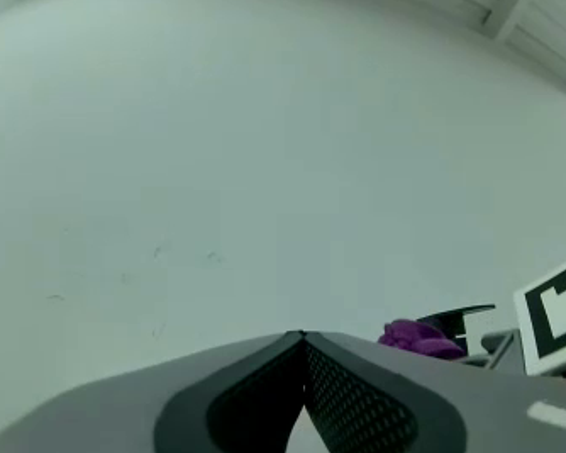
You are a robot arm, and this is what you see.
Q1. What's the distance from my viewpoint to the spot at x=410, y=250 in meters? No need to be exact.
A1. Depth: 0.37m.

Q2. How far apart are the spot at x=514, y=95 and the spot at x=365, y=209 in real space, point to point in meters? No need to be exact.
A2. approx 1.13m

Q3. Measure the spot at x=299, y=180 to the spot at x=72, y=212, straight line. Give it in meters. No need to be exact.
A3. I'd say 0.36m.

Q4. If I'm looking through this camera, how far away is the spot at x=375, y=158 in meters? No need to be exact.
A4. Somewhere near 0.45m.

